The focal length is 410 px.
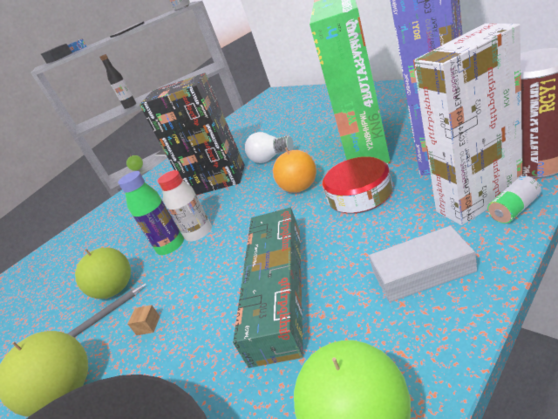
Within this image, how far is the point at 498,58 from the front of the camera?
0.365 metres

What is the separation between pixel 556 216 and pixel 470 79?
16.2 centimetres

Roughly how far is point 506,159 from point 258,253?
0.273 m

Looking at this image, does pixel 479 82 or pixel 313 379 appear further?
pixel 479 82

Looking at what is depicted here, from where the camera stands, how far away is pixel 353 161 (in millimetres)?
546

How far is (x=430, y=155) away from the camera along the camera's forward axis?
422mm

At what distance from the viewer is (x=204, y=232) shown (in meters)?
0.582

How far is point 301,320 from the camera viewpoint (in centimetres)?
39.5

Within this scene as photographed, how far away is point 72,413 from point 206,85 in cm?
46.1

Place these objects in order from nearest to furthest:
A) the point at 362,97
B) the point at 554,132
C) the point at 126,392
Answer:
the point at 126,392, the point at 554,132, the point at 362,97

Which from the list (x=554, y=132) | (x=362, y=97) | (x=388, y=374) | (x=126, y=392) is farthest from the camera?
(x=362, y=97)

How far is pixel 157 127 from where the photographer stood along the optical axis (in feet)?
2.069

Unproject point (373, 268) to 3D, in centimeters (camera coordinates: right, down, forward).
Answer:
(9.2, 5.8, 40.5)

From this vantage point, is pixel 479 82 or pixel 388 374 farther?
pixel 479 82

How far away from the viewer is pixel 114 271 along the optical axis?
510 millimetres

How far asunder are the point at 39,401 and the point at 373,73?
78.9 cm

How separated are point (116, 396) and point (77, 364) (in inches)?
2.69

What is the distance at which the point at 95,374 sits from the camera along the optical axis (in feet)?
1.422

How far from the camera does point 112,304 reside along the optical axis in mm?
509

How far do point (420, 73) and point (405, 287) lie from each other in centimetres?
19.3

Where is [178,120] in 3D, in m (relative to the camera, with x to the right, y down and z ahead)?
(-0.151, -0.134, 0.622)

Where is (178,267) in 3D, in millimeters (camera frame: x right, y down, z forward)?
(-132, 76, 542)
